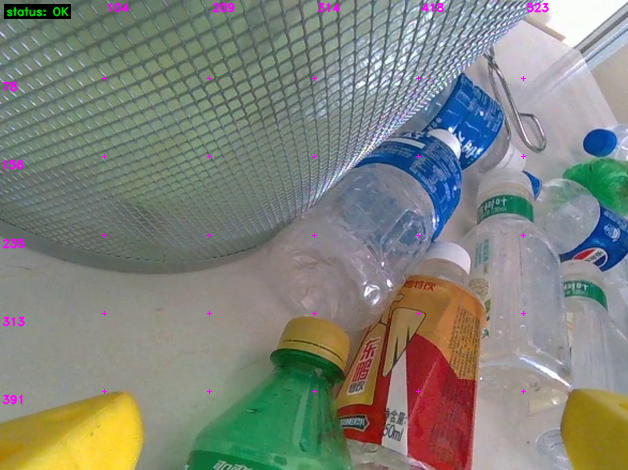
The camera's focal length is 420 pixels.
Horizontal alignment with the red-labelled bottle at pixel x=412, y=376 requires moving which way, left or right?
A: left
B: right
B
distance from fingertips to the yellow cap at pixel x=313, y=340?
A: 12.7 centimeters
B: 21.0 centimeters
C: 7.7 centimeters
C
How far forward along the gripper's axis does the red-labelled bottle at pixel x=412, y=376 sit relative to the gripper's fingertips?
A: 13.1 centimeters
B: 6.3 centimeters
B
